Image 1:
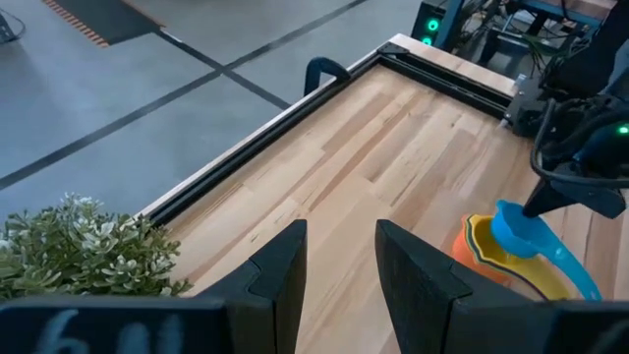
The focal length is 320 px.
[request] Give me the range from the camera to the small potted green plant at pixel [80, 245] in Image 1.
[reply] It's 19.9 cm away.
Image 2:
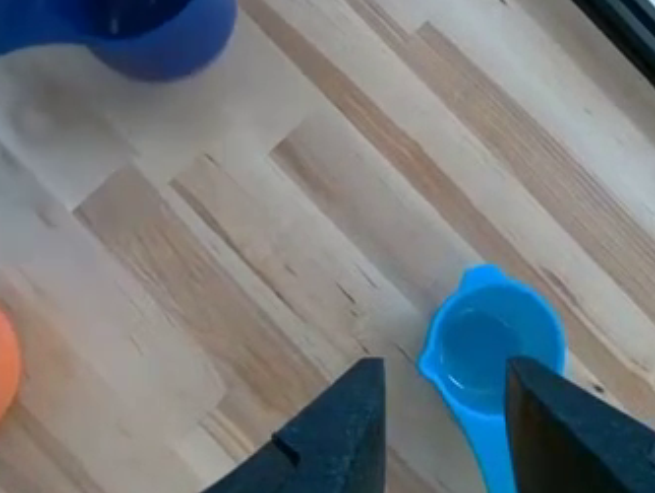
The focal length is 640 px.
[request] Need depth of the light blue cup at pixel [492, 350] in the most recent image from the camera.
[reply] Around 30.3 cm.
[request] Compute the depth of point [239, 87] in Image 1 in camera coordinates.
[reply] Around 205.6 cm.
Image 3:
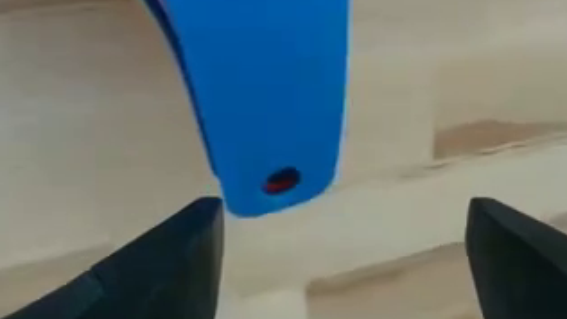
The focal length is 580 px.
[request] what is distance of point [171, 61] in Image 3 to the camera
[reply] 18.7 cm, roughly.
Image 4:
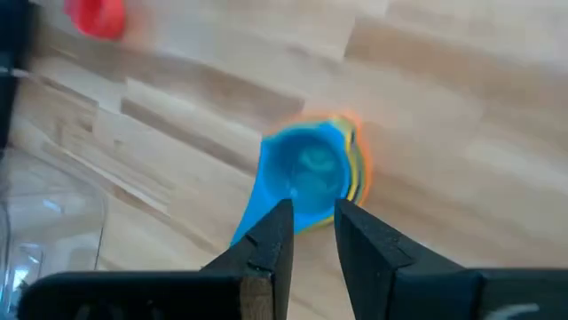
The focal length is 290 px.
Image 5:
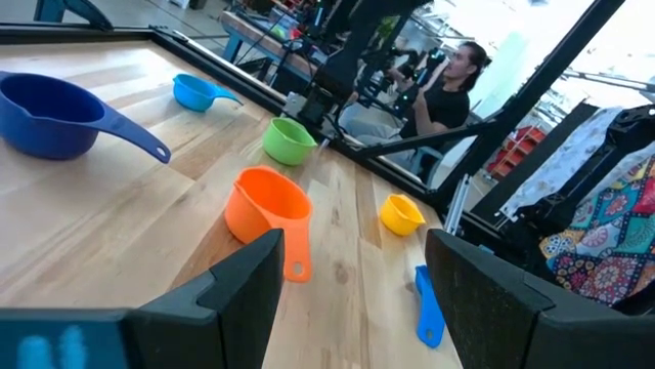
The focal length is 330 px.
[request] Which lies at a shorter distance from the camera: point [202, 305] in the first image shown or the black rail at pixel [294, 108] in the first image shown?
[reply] That's point [202, 305] in the first image shown.
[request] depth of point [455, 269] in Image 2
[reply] Close to 33.2 cm.
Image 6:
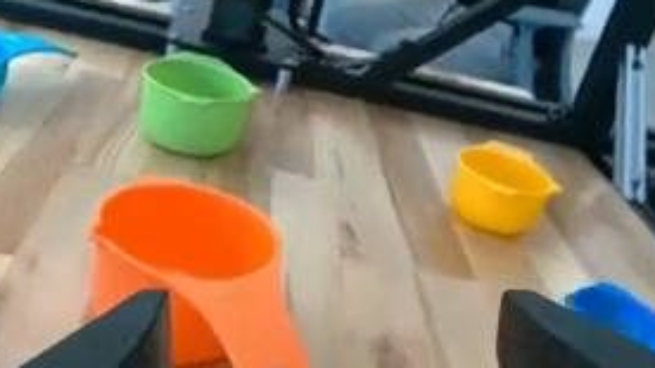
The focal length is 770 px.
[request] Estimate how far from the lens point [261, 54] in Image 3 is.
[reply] That's 12.0 cm.
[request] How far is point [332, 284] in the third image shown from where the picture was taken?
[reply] Maybe 24.9 cm.
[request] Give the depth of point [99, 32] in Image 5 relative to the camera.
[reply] About 53.0 cm from the camera.
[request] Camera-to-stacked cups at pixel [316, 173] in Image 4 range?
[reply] Estimated at 21.2 cm.
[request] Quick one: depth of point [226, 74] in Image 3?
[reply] Approximately 12.0 cm.
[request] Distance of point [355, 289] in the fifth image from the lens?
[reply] Approximately 38.1 cm.
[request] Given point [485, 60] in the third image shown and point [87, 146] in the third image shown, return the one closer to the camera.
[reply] Point [87, 146] in the third image shown is nearer.
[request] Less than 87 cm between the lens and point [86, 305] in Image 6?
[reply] yes
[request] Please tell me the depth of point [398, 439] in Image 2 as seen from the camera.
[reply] Roughly 32.1 cm from the viewpoint.
